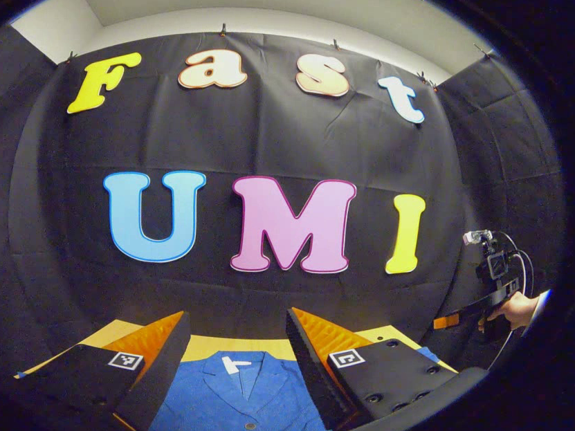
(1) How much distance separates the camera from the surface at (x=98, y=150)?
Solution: The camera is separated from the surface at (x=98, y=150) by 20 inches.
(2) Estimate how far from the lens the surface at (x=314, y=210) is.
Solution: Seen from the camera, the surface at (x=314, y=210) lies at a depth of 26 inches.
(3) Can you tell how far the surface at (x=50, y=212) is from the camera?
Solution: The image puts the surface at (x=50, y=212) at a depth of 18 inches.
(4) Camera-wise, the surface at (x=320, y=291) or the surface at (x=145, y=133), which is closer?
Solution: Comparing the surface at (x=320, y=291) and the surface at (x=145, y=133), the smaller distance from the camera belongs to the surface at (x=145, y=133).
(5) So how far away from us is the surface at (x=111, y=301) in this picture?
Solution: Seen from the camera, the surface at (x=111, y=301) lies at a depth of 21 inches.
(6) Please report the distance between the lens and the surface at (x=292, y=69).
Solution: Relative to the camera, the surface at (x=292, y=69) sits at a depth of 25 inches.
